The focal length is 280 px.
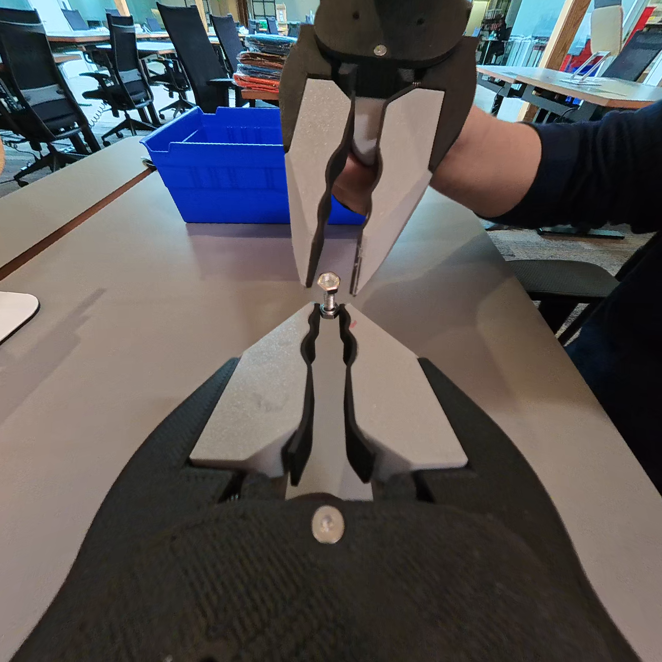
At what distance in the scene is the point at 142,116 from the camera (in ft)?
10.937

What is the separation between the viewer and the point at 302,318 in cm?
11.6

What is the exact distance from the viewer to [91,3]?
4778 millimetres

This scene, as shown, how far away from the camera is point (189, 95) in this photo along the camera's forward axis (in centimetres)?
405.0

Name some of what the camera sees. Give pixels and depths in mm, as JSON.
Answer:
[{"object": "table", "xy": [142, 286], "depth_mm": 304}]

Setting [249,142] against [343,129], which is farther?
[249,142]

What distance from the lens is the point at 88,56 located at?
11.152 feet

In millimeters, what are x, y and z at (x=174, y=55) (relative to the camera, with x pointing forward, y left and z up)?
(3611, 2033, 3584)

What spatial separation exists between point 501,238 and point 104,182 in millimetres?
2165

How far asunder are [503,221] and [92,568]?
1.325 ft

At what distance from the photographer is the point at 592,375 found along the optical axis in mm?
304

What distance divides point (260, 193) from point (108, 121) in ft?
15.215

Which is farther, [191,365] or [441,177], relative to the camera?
[441,177]

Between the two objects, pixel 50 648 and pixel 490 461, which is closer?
pixel 50 648

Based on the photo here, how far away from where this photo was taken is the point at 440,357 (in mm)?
247

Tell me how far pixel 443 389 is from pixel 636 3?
6.090 meters

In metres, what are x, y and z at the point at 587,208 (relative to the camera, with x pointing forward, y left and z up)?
(0.294, -0.271, 0.130)

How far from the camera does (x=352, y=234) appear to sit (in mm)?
391
